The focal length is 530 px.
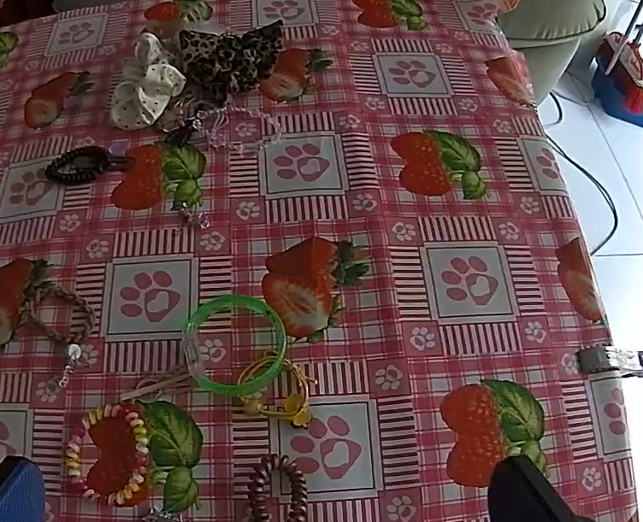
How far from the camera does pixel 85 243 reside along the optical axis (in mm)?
415

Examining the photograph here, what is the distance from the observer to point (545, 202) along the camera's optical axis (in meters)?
0.464

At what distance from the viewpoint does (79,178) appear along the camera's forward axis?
438 mm

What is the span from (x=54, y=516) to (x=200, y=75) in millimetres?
412

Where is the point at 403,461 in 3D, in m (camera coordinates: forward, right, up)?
(0.344, 0.059, -0.138)

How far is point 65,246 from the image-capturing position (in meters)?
0.412

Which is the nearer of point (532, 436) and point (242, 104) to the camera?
point (532, 436)

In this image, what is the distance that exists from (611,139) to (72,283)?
1435 mm

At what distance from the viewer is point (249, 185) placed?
1.481 feet

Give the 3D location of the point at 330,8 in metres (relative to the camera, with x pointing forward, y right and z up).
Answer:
(0.587, 0.017, 0.306)

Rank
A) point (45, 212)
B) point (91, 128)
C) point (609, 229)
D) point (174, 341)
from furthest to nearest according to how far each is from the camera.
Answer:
point (609, 229), point (91, 128), point (45, 212), point (174, 341)

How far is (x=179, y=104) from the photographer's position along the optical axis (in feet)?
1.592

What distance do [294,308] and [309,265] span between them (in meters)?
0.039

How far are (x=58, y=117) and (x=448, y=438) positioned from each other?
1.566 ft

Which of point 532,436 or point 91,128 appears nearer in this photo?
point 532,436

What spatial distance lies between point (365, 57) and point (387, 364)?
340mm

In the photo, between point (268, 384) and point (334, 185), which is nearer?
point (268, 384)

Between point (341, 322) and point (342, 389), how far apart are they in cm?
5.1

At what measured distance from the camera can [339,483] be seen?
335mm

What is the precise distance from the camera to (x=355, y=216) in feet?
1.437

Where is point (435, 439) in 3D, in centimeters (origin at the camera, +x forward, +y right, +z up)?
(35.2, 8.3, -12.4)

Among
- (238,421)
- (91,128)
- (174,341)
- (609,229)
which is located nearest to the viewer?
(238,421)

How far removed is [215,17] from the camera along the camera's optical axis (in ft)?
1.876
